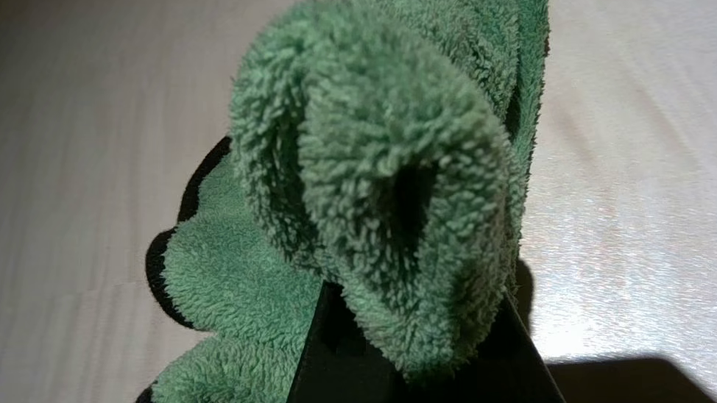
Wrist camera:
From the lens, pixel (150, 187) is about 207 mm away.
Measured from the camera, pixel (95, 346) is 183 mm away.
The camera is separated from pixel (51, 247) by 217 mm.
